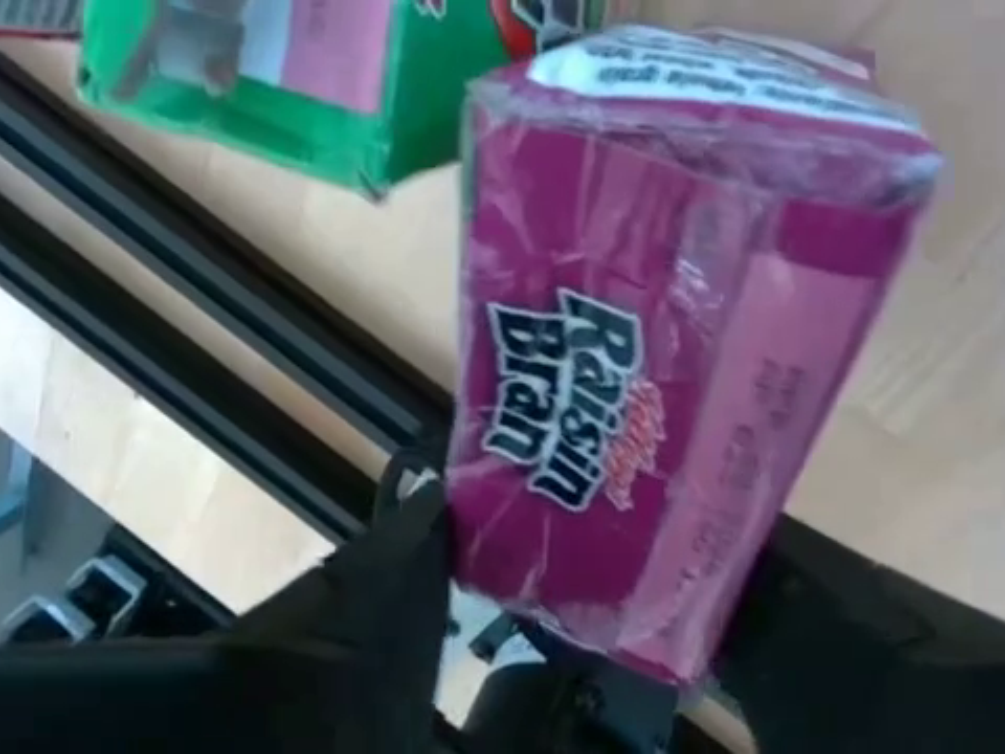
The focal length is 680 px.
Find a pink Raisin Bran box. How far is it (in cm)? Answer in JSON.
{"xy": [700, 170], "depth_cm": 5.6}
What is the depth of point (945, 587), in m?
0.200
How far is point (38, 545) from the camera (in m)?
2.138
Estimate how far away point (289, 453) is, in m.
0.255
